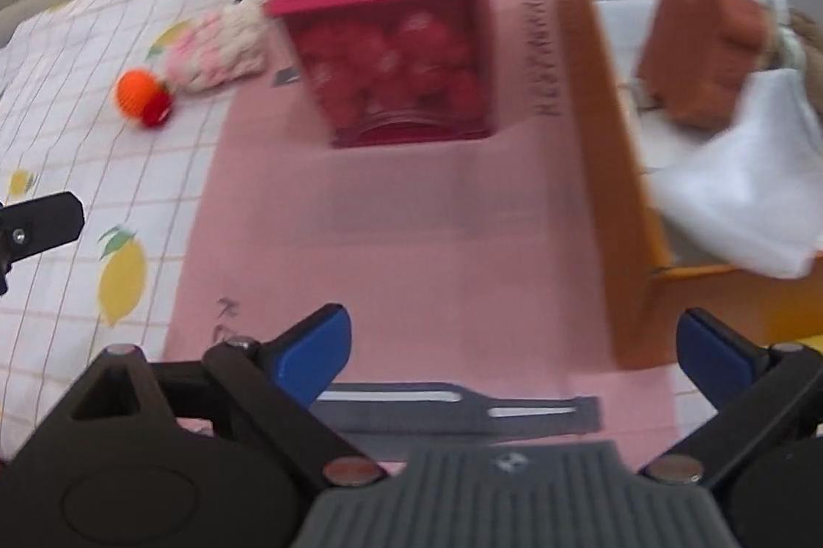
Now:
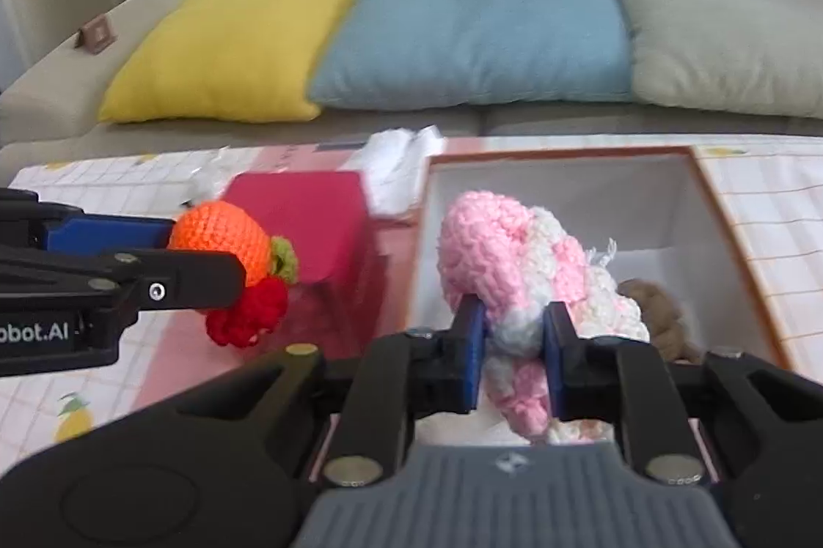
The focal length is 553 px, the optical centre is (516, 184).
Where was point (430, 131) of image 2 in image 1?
out of view
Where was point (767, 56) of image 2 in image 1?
out of view
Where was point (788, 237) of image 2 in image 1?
out of view
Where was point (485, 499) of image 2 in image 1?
on the gripper
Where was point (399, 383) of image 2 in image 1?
on the gripper
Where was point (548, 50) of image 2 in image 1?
out of view
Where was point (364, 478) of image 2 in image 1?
on the gripper
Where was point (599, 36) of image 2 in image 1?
out of view
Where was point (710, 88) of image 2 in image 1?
out of view
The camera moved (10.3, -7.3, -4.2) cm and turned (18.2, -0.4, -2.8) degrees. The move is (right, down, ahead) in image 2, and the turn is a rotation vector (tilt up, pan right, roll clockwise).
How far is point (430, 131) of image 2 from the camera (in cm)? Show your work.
In image 1: out of view, so can't triangulate
Depth by eye ≈ 60.0 cm
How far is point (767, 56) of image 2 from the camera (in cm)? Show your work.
In image 1: out of view, so can't triangulate
Depth by eye ≈ 64.0 cm
